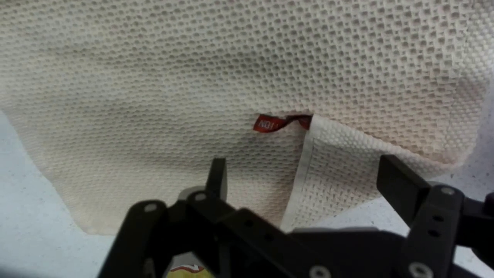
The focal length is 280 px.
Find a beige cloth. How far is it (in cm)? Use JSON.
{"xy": [143, 79], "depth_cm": 19.9}
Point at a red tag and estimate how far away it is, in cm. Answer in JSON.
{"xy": [270, 124], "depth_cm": 18.7}
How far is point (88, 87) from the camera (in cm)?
21.1
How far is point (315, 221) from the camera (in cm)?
21.5
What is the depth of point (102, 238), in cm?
32.4
